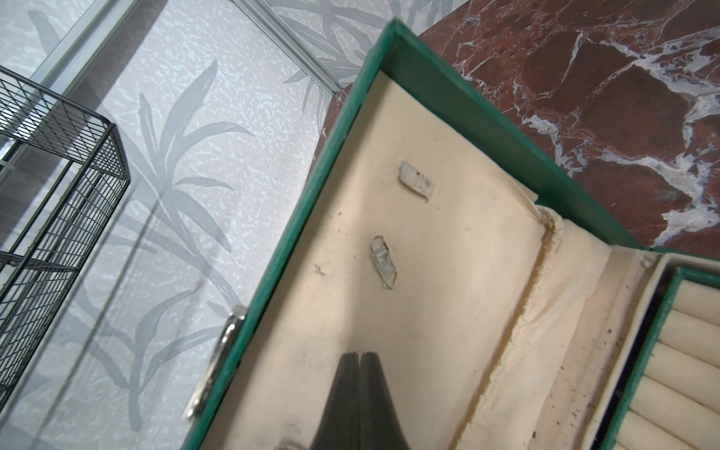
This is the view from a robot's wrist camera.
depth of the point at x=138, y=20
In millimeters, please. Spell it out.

Four hundred thirty-four millimetres

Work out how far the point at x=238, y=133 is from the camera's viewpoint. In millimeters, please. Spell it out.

Five hundred thirty-four millimetres

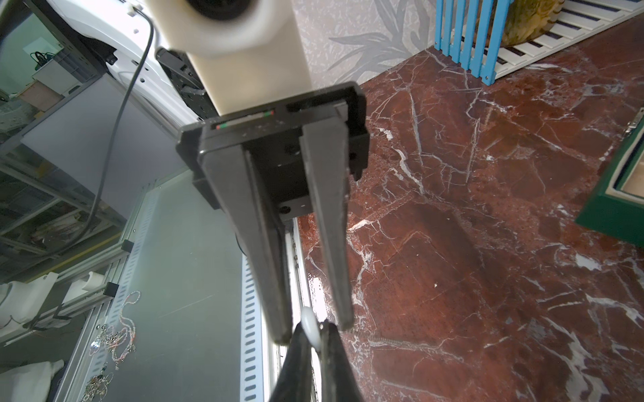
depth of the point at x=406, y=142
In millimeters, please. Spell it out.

Four hundred fifty-four millimetres

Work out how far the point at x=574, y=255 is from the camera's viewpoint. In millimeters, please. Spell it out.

Two hundred sixty-four millimetres

